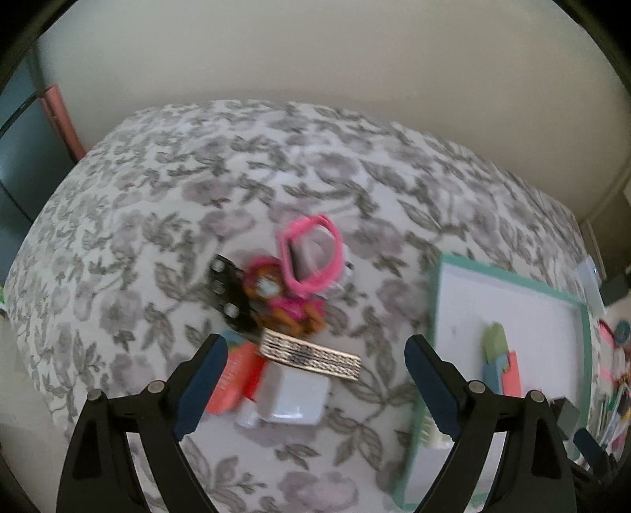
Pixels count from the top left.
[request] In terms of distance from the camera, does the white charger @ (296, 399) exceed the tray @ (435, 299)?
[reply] No
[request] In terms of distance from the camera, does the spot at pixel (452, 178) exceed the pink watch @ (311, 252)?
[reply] Yes
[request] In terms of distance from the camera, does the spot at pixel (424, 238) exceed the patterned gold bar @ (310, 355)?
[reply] Yes
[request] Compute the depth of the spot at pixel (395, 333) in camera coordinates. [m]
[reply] 0.206 metres
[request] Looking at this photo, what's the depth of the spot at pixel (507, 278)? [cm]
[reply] 20.4 centimetres
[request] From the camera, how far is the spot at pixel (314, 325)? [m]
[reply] 0.190 metres
